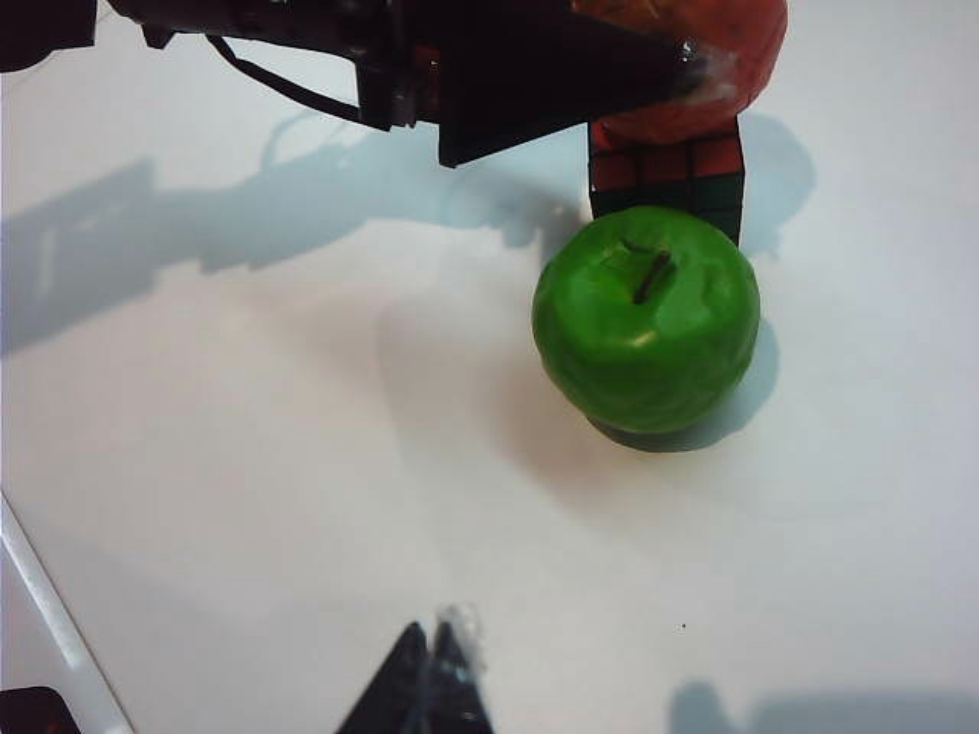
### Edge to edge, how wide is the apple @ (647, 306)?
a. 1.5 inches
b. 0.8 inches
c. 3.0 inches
c. 3.0 inches

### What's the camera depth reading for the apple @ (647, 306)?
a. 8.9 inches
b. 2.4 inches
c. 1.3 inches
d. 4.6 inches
a. 8.9 inches

